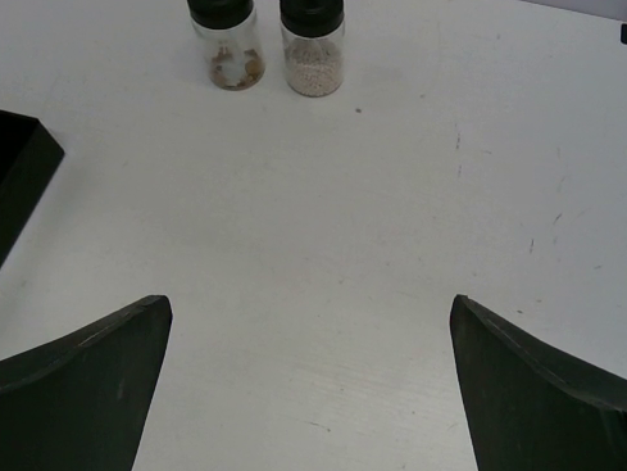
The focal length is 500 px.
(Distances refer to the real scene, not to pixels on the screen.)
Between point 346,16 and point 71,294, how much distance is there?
43.8cm

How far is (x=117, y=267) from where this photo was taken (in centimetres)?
48.2

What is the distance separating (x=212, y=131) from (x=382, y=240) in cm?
21.8

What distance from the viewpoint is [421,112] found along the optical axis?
54.7 cm

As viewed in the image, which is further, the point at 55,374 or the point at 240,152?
the point at 240,152

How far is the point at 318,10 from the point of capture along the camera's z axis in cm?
46.8

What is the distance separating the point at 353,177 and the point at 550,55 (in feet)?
0.936

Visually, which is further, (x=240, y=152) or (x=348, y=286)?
(x=240, y=152)

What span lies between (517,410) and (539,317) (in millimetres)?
390

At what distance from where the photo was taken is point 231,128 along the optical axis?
54.5 centimetres

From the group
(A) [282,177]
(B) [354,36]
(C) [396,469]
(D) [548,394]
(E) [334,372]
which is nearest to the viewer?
(D) [548,394]

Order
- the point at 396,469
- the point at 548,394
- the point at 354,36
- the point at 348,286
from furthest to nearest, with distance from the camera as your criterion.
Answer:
the point at 354,36, the point at 348,286, the point at 396,469, the point at 548,394

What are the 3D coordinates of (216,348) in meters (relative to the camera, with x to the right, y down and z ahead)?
(-0.086, 0.100, 0.445)

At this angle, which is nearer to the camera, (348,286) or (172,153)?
(348,286)

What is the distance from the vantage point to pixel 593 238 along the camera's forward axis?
1.572 feet

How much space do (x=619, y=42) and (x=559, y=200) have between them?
0.240 meters

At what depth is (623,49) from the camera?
579 millimetres

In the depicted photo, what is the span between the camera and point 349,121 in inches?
21.46

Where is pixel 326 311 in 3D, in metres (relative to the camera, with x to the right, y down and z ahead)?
(0.012, 0.069, 0.456)

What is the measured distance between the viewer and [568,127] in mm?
534

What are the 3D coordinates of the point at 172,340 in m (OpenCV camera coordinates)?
(-0.126, 0.094, 0.450)

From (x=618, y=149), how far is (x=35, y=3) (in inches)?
27.72

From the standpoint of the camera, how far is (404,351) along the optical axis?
1.438 ft
